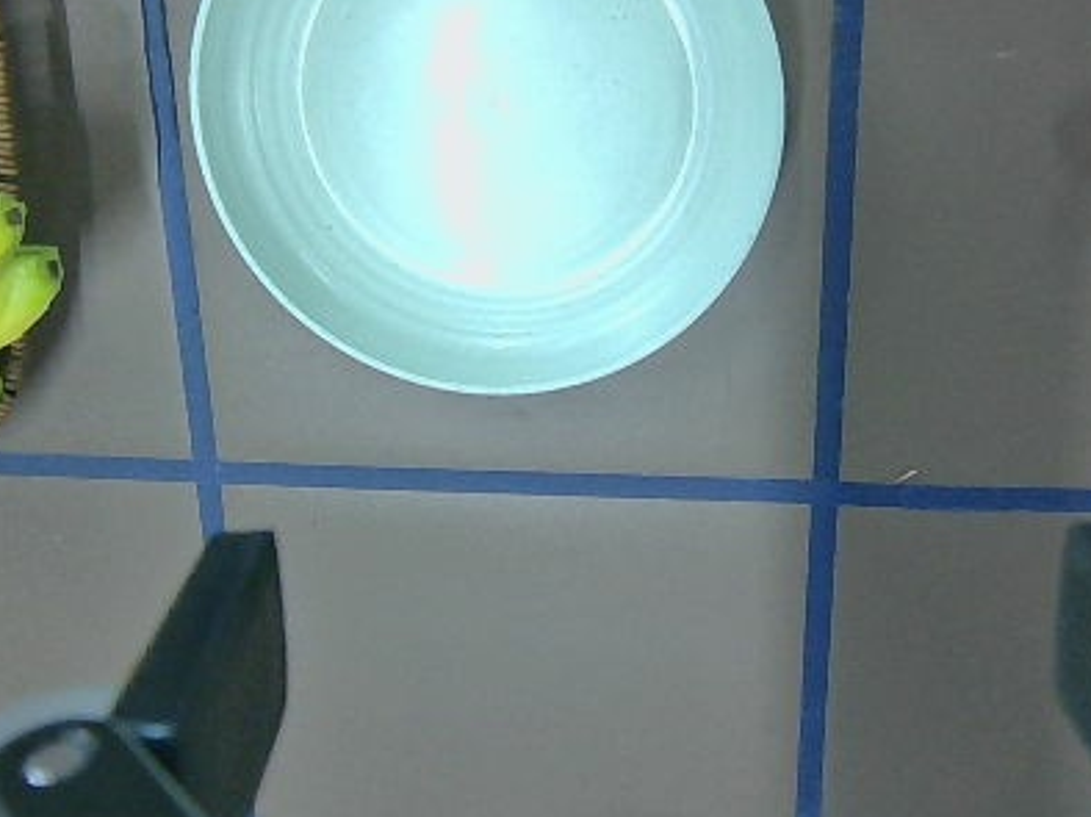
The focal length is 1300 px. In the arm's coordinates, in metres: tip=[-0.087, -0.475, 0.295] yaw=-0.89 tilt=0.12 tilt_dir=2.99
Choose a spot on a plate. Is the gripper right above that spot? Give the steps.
Plate: at (488, 67)
Where the gripper would land: (708, 108)
Gap right in the picture ~ -0.074 m
Gap up in the picture ~ 0.014 m
Picture right, in the arm's axes = (cos(yaw), sin(yaw)) = (cos(-0.89), sin(-0.89)) = (0.629, -0.777)
Picture up, in the arm's axes = (-sin(yaw), cos(yaw)) = (0.777, 0.629)
Move = gap right * picture right + gap up * picture up = -0.074 * (0.629, -0.777) + 0.014 * (0.777, 0.629) = (-0.036, 0.066) m
New position = tip + move = (-0.087, -0.475) + (-0.036, 0.066) = (-0.123, -0.409) m
Length of the move = sqrt((-0.036)**2 + 0.066**2) = 0.075 m
Lined up (within 0.02 m)? 0.075 >= 0.02, so no
